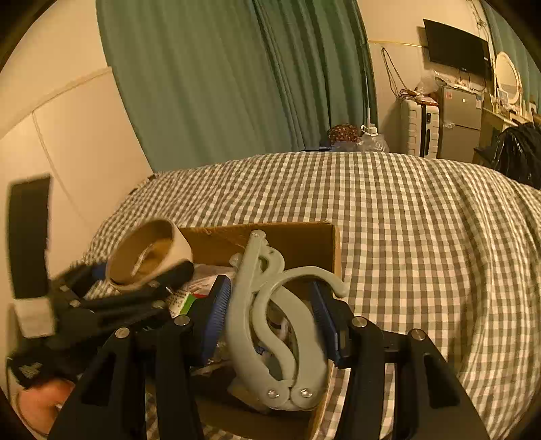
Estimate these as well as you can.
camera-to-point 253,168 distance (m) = 0.482
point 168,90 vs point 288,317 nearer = point 288,317
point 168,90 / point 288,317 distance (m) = 1.044
